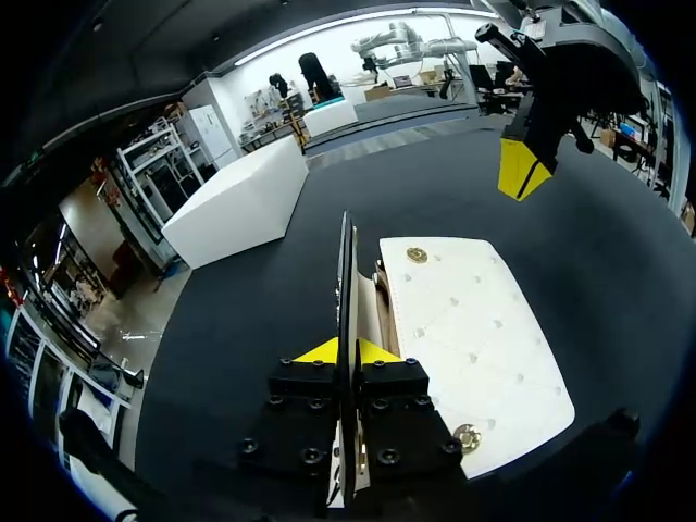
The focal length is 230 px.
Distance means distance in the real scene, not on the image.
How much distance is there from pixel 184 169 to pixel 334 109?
3736mm

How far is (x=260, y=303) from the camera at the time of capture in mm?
348

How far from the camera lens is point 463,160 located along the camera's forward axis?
0.487 metres

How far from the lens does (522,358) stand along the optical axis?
12.2 cm

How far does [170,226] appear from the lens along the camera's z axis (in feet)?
1.448

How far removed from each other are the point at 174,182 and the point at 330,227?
420.8 centimetres

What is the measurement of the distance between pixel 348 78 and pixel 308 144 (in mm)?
4412

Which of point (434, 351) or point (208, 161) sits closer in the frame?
point (434, 351)

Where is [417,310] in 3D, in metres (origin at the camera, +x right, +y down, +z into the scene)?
(0.050, 0.037, 0.158)

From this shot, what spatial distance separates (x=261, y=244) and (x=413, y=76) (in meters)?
5.402

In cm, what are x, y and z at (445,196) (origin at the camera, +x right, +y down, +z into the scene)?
(18.6, -12.0, 39.9)

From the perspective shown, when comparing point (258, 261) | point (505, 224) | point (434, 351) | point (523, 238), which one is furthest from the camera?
point (258, 261)

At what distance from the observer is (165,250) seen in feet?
9.806

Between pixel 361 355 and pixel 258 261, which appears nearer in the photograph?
pixel 361 355

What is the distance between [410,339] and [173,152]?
4810mm

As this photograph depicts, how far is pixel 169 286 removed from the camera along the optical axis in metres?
2.706

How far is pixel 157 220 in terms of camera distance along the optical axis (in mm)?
2409

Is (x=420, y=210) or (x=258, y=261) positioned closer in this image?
(x=420, y=210)

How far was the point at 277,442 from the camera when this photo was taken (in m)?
0.049

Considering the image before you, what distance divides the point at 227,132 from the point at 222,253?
5.688m

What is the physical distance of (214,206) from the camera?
41.4 cm

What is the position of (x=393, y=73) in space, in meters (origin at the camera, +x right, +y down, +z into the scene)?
(0.997, -4.068, 3.747)

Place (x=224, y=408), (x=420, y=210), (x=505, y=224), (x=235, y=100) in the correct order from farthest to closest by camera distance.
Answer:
(x=235, y=100) > (x=420, y=210) > (x=505, y=224) > (x=224, y=408)
